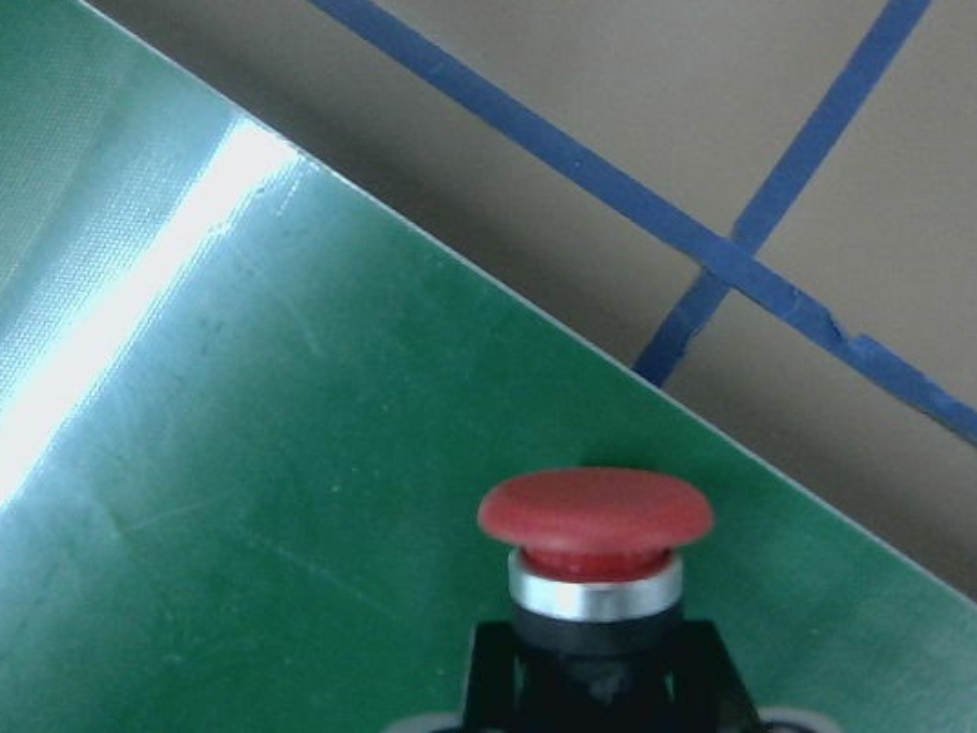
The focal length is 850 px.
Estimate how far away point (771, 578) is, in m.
0.17
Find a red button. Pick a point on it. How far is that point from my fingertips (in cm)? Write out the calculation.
Where the fingertips would meet: pixel (592, 673), depth ~ 16.0 cm
Red button: pixel (586, 524), depth ~ 14.8 cm
Forward = object depth - fingertip depth = 14.8 - 16.0 = -1.2 cm
Right of the fingertips ~ -0.2 cm
Down from the fingertips ~ -3.0 cm
Distance = sqrt(forward**2 + right**2 + down**2) = sqrt((-1.2)**2 + (-0.2)**2 + (-3.0)**2) = 3.2 cm
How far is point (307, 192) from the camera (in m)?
0.17
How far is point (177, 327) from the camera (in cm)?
17.4
